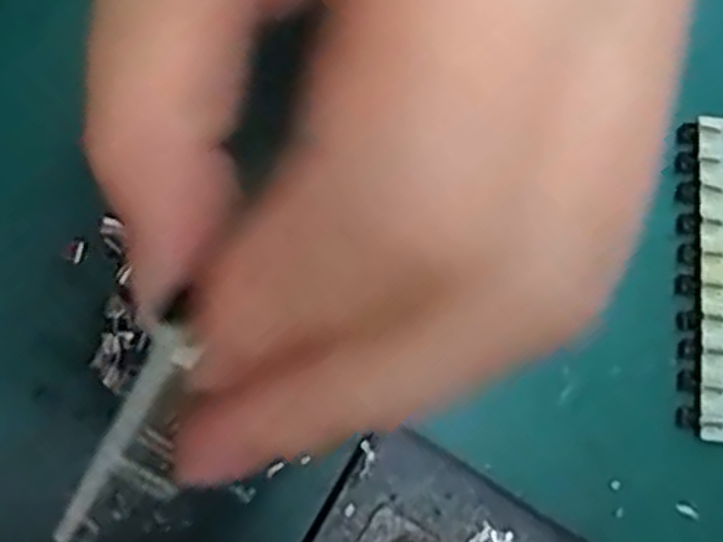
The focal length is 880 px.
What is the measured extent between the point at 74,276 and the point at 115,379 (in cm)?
2.6

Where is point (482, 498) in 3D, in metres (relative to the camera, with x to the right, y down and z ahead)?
(0.027, 0.050, 0.206)

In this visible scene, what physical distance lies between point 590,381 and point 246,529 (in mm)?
89

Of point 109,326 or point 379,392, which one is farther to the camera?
point 109,326

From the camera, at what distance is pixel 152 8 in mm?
103

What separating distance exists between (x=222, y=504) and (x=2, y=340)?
0.210 feet

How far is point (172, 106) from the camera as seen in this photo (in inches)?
4.21

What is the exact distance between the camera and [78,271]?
0.209 meters

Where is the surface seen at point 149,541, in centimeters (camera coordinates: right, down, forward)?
(-4.9, 6.1, 21.2)

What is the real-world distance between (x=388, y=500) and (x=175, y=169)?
11.7cm

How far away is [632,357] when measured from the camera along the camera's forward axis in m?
0.224

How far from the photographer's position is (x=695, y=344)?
0.727ft

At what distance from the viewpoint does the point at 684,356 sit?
8.78 inches

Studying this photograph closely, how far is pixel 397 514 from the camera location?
7.93 inches

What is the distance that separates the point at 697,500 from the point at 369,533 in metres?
0.081

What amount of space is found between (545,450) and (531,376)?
0.056 ft

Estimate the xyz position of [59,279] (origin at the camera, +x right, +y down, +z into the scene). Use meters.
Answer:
(-0.072, 0.002, 0.210)

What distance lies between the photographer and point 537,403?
22.0cm

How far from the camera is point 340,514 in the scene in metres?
0.202
